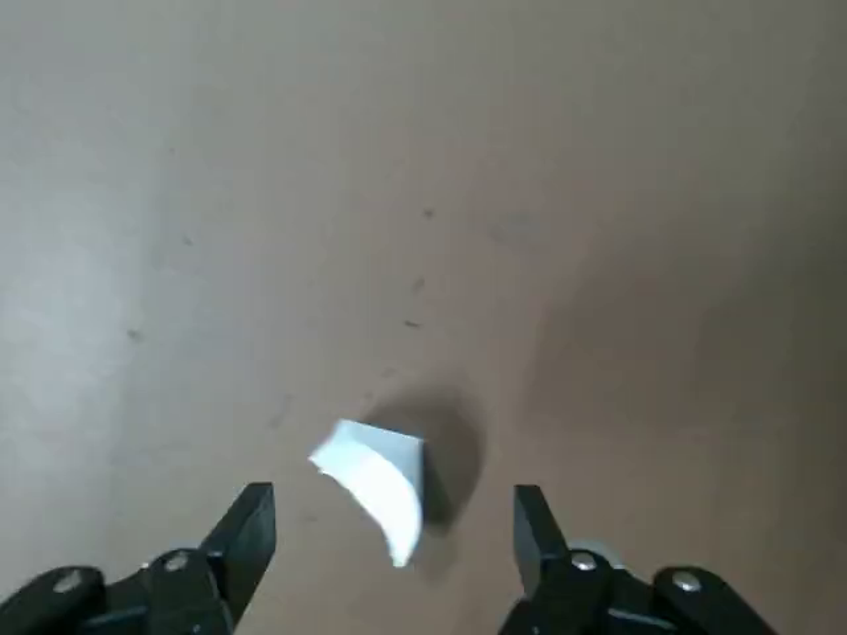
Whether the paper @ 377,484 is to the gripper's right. No.
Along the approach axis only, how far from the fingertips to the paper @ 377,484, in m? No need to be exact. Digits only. 0.08
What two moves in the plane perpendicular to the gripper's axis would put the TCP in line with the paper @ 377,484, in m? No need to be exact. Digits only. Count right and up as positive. (-0.01, -0.03)
